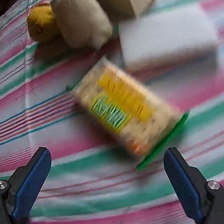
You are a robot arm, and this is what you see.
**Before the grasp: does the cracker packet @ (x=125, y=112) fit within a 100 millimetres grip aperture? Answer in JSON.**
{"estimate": true}

